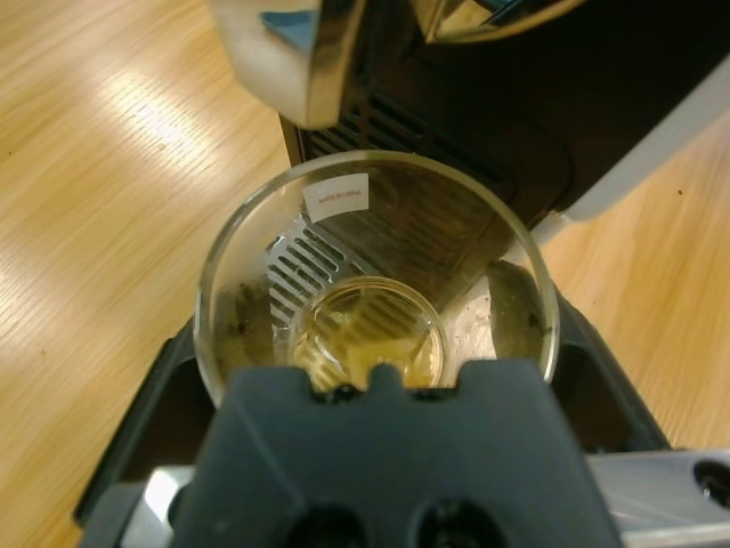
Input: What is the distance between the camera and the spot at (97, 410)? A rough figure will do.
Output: 15 cm
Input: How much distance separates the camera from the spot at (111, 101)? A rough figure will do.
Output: 21 cm
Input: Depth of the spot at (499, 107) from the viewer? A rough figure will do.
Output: 6 cm
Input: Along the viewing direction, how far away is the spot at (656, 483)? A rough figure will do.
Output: 5 cm
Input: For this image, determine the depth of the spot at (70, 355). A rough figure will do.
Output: 16 cm
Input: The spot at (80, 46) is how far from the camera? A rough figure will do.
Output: 22 cm
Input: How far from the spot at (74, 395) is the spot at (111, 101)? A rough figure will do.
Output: 18 cm
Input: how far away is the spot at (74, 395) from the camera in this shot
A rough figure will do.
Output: 15 cm
